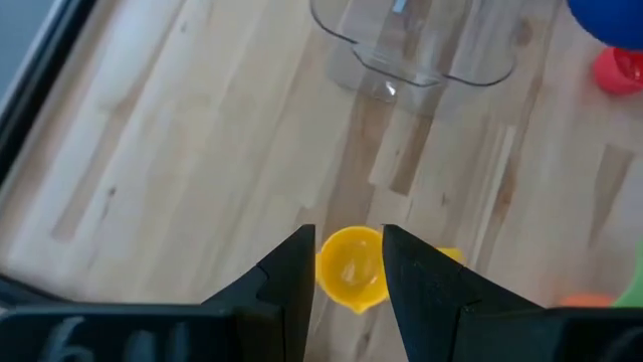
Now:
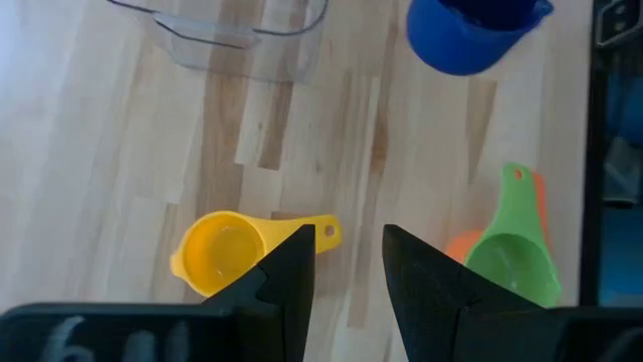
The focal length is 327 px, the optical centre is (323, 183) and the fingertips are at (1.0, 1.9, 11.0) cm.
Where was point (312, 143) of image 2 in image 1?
[442, 176]
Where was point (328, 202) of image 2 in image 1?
[448, 235]
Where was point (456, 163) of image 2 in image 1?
[579, 224]
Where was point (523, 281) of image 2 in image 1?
out of view
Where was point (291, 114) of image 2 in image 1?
[427, 146]
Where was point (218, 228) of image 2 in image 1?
[356, 241]
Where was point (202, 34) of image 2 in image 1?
[386, 67]
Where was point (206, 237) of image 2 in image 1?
[344, 247]
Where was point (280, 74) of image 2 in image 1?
[426, 109]
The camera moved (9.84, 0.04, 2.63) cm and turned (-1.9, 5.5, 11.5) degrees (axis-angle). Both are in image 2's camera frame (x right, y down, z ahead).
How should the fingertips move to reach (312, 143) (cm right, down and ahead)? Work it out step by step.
Same point in image 1: (442, 176)
Lens distortion: small
Corrected for the turn = (442, 176) rotated by (1.9, -5.5, -11.5) degrees = (403, 146)
Parallax in x = 403 - 312 = 91 px
Pixels from centre = 403 - 323 = 80 px
Depth = (focal length * move right - pixels from centre * move ahead) / parallax = (327 * 9.84 - 80 * 2.63) / 91 = (3217.68 - 210.4) / 91 = 3007.28 / 91 = 33.0 cm
Right of the camera = (x - centre x) * depth / focal length = (312 - 323) * 33.0 / 327 = -1.1 cm
Down from the camera = (y - centre y) * depth / focal length = (143 - 183) * 33.0 / 327 = -4.0 cm
From the fingertips = (right, down, depth) - fingertips = (-1.1, -4.0, 33.0) - (1.0, 1.9, 11.0) = (-2.1, -5.9, 22.0) cm
Between the fingers? no
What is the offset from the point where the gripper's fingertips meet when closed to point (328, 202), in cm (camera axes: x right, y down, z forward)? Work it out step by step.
Same point in image 1: (448, 235)
Lens distortion: small
Corrected for the turn = (448, 235) rotated by (1.9, -5.5, -11.5) degrees = (419, 201)
Parallax in x = 419 - 328 = 91 px
Pixels from centre = 419 - 323 = 96 px
Depth = (focal length * move right - pixels from centre * move ahead) / parallax = (327 * 9.84 - 96 * 2.63) / 91 = (3217.68 - 252.48) / 91 = 2965.2 / 91 = 32.6 cm
Right of the camera = (x - centre x) * depth / focal length = (328 - 323) * 32.6 / 327 = 0.5 cm
Down from the camera = (y - centre y) * depth / focal length = (202 - 183) * 32.6 / 327 = 1.9 cm
From the fingertips = (right, down, depth) - fingertips = (0.5, 1.9, 32.6) - (1.0, 1.9, 11.0) = (-0.5, 0.0, 21.6) cm
Between the fingers? no
